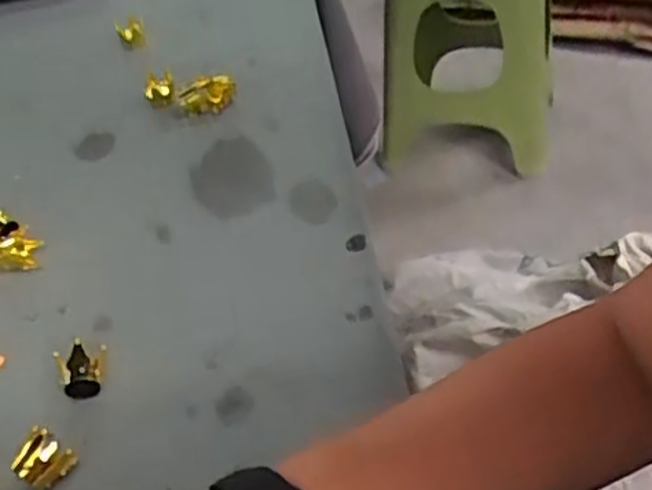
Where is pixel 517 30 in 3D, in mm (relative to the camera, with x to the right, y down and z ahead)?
(362, -403, 1573)

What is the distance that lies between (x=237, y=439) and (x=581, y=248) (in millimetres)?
1480

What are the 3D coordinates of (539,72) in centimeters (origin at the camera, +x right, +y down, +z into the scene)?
(42.7, -34.4, 166.1)

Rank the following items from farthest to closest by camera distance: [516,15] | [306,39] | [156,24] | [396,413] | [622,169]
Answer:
[622,169] → [516,15] → [306,39] → [156,24] → [396,413]

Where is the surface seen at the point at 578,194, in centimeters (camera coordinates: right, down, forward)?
(52.9, -10.4, 173.4)

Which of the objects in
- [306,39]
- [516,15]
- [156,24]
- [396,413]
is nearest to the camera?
[396,413]

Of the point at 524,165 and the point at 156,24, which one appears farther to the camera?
the point at 524,165

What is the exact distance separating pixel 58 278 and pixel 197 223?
0.10 metres

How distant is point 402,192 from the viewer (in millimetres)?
1620

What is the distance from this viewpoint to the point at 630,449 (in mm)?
361

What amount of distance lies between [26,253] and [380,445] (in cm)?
32.3

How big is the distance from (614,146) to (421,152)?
41.7 centimetres

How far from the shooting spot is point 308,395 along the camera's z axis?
43.5cm

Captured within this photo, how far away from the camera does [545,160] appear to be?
1.68 metres

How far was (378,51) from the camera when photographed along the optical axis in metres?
1.98

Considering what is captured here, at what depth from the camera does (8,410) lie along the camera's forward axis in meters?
0.46

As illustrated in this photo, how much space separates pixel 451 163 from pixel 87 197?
1125mm

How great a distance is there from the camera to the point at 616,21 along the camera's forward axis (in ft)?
5.91

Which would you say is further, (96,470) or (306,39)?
(306,39)

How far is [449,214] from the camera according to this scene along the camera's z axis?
1.61 m

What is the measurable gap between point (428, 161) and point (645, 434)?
132.2 cm

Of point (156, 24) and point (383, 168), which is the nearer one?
point (156, 24)

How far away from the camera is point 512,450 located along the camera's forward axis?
34.5cm
